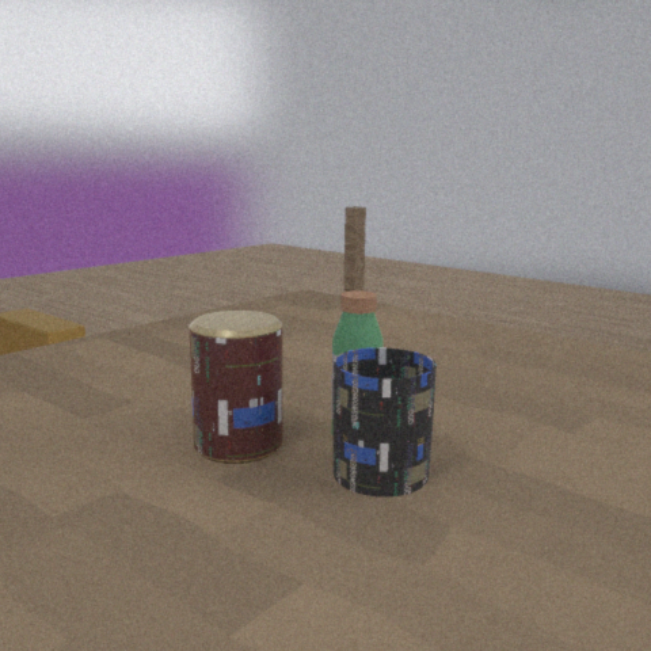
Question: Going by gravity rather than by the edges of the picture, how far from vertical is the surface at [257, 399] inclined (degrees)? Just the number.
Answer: 0

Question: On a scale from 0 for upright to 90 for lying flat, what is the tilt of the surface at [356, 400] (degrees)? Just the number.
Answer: 0

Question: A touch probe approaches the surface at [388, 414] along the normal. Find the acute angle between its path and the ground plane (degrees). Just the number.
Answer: 0

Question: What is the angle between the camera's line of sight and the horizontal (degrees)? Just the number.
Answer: 15

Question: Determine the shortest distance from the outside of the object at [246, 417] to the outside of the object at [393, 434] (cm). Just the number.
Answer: 5.0

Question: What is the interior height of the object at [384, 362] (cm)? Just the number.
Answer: 8.7

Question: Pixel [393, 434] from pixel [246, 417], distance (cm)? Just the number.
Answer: 12.1

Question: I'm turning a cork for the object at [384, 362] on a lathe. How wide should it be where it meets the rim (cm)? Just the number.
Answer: 7.4

